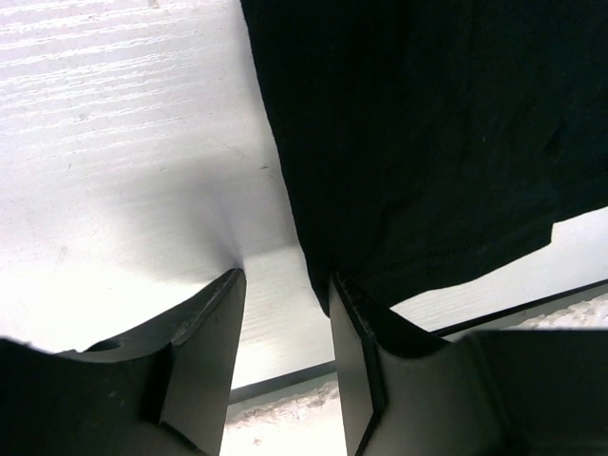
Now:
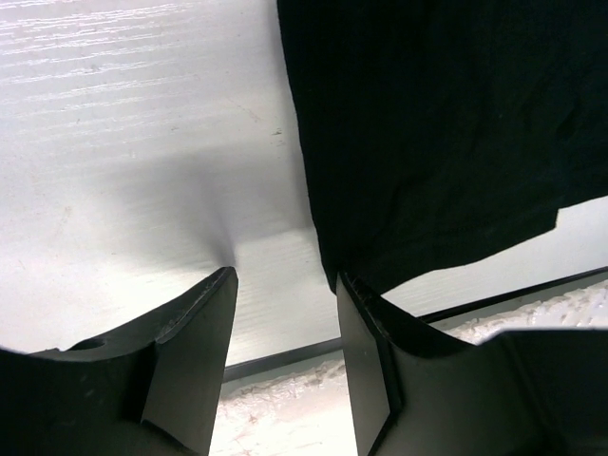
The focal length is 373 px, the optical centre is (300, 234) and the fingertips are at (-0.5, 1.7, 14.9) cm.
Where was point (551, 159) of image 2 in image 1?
[540, 176]
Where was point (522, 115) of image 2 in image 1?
[507, 136]
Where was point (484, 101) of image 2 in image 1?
[465, 125]
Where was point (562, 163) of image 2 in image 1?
[553, 180]
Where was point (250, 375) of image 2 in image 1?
[253, 397]
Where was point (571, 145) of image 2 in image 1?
[560, 162]
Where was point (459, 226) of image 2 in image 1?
[451, 247]
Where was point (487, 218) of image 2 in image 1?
[479, 238]
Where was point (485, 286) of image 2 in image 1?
[486, 302]
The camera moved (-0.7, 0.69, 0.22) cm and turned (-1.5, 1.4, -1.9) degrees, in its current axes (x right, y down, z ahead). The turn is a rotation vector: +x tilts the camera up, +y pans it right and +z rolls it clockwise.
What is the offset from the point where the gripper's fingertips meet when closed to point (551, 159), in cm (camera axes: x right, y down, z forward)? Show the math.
Match in image 1: (540, 176)
Lens distortion: small
With the camera's turn undone = (540, 176) rotated by (1.5, -1.4, 1.9) degrees = (530, 175)
Parallax in x = 530 - 551 = -21 px
Pixels from centre = 530 - 300 = 230 px
Depth = (focal length * move right - pixels from centre * move ahead) / parallax = (373 * (-0.7) - 230 * 0.22) / (-21) = (-261.1 - 50.6) / (-21) = -311.7 / (-21) = 14.8 cm
Right of the camera: about 10.1 cm
Down from the camera: about -3.0 cm
Offset = (right, down, depth) - fingertips = (10.1, -3.0, 14.8) - (-0.5, 1.7, 14.9) = (10.6, -4.7, -0.1) cm
Would the fingertips close on that exact spot? no
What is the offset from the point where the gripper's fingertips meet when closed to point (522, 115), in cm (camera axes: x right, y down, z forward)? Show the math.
Match in image 1: (507, 136)
Lens distortion: small
With the camera's turn undone = (507, 136) rotated by (1.5, -1.4, 1.9) degrees = (500, 134)
Parallax in x = 500 - 522 = -22 px
Pixels from centre = 500 - 300 = 200 px
Depth = (focal length * move right - pixels from centre * move ahead) / parallax = (373 * (-0.7) - 200 * 0.22) / (-22) = (-261.1 - 44) / (-22) = -305.1 / (-22) = 13.9 cm
Right of the camera = (x - centre x) * depth / focal length = (522 - 300) * 13.9 / 373 = 8.3 cm
Down from the camera = (y - centre y) * depth / focal length = (115 - 234) * 13.9 / 373 = -4.4 cm
Offset = (right, down, depth) - fingertips = (8.3, -4.4, 13.9) - (-0.5, 1.7, 14.9) = (8.8, -6.1, -1.0) cm
Would the fingertips close on that exact spot? no
